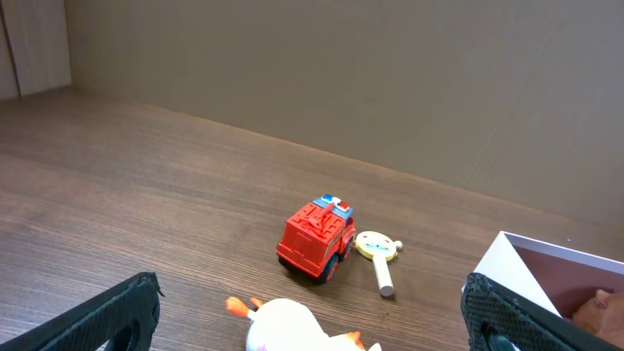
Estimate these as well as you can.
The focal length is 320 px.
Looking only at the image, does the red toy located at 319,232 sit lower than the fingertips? no
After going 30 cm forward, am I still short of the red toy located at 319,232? no
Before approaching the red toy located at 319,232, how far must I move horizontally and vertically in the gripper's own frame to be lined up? right by 0.6 cm; down by 10.6 cm
